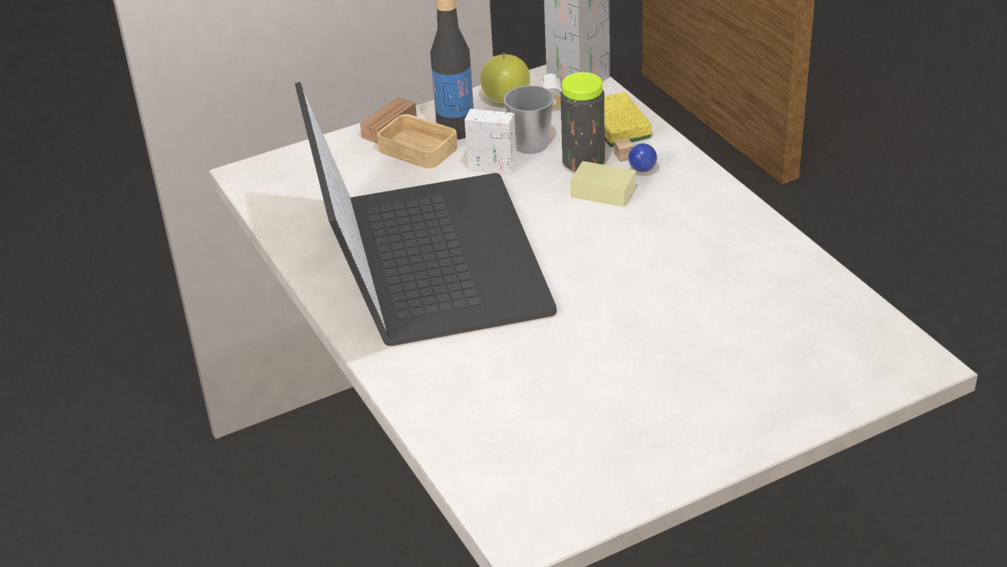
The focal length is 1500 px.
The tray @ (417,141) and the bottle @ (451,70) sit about 0.13 meters from each other.
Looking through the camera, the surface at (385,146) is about 2.29 meters away.
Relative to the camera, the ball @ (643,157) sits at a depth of 2.20 meters.
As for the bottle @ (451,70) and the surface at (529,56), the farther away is the surface at (529,56).
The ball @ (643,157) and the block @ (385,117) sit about 0.42 meters from each other.
